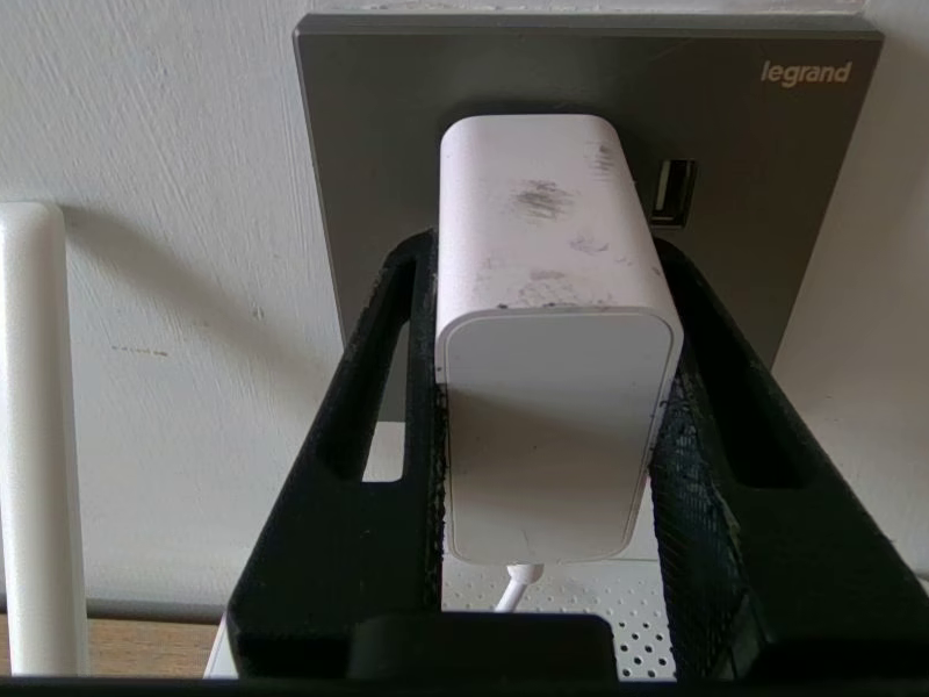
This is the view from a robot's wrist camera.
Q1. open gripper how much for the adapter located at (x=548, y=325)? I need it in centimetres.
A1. Roughly 3.0 cm.

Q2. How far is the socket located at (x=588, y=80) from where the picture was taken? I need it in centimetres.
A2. 11.7 cm, roughly.

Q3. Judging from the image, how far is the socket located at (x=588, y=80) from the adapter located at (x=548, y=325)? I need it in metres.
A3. I'd say 0.047 m.

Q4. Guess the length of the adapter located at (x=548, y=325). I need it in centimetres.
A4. I'd say 7.0 cm.

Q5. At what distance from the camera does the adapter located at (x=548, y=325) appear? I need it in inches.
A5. The camera is 3.5 in from the adapter located at (x=548, y=325).

